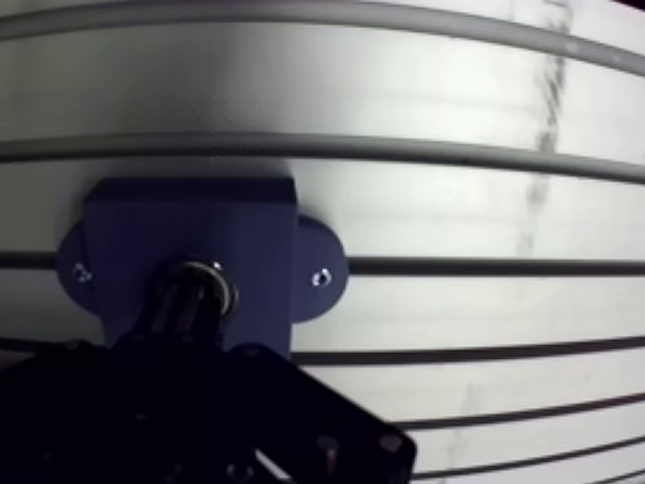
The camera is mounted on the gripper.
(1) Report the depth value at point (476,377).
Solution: about 243 mm
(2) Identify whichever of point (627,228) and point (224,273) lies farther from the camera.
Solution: point (627,228)
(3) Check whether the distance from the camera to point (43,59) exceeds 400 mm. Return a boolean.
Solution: false
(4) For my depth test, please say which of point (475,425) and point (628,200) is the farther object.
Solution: point (475,425)
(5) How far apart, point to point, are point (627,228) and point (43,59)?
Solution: about 266 mm
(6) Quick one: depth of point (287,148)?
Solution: about 183 mm
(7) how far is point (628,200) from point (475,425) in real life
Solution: about 150 mm
